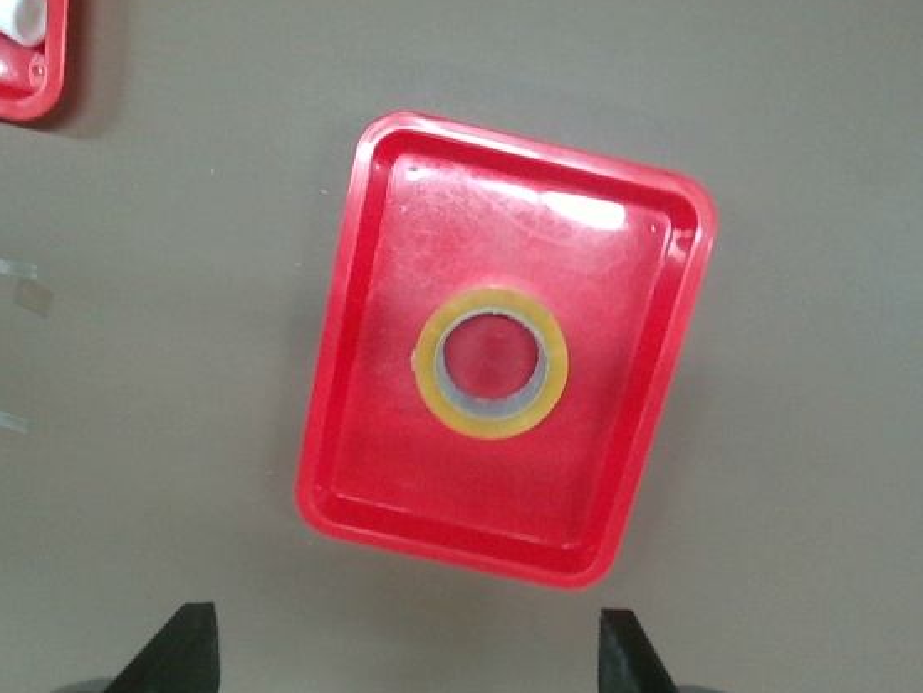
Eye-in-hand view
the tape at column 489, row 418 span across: 11 cm
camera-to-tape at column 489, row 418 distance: 48 cm
